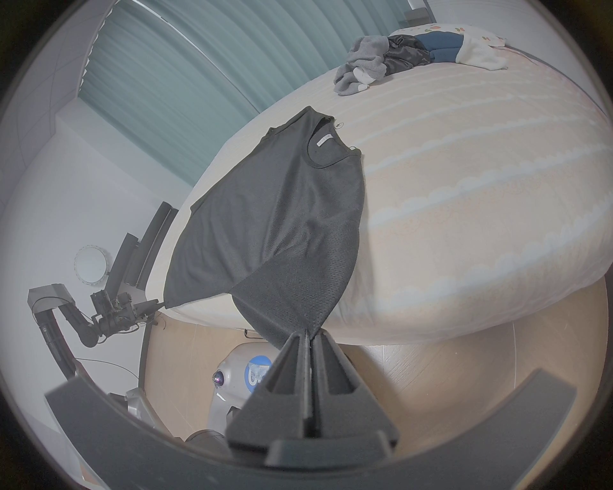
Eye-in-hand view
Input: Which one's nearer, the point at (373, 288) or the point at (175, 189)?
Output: Pretty sure it's the point at (373, 288).
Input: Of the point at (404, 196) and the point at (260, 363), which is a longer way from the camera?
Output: The point at (260, 363) is deeper.
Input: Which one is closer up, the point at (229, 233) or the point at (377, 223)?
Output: the point at (377, 223)
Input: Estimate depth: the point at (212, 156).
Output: That's 1861mm.
